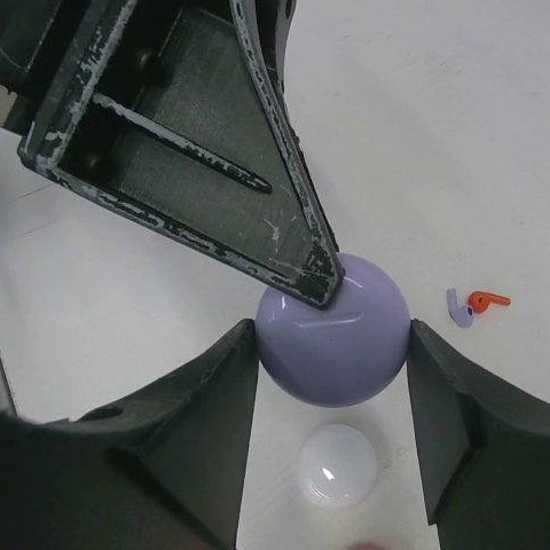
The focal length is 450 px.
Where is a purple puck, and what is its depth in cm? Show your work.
Position in the image: (335, 355)
Edge pixels: (266, 368), (404, 302)
Apparent span = √((404 - 266)² + (368 - 302)²) = 153 px
Physical span ≈ 4.8 cm
Depth = focal length × physical span / apparent span = 450 × 4.8 / 153 = 14.1 cm
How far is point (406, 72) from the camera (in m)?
0.467
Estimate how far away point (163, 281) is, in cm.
34.5
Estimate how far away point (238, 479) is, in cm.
11.6
